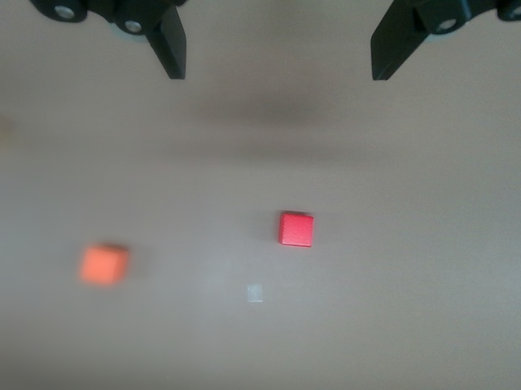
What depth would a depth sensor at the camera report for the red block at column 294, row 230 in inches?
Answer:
Depth: 19.7 inches.
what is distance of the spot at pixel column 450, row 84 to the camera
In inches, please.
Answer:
23.2 inches or so.
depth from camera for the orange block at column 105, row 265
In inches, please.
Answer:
19.1 inches.
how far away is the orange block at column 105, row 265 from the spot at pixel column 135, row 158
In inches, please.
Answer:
The distance is about 7.4 inches.
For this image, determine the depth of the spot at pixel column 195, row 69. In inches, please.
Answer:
Looks like 22.8 inches.
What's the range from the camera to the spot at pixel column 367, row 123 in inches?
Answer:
I'd estimate 22.7 inches.
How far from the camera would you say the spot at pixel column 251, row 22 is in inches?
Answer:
23.4 inches from the camera.
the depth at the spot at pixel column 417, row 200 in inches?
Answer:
I'd estimate 22.1 inches.
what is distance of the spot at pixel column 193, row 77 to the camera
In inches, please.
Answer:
Roughly 22.8 inches from the viewpoint.
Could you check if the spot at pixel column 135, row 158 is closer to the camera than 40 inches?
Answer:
Yes
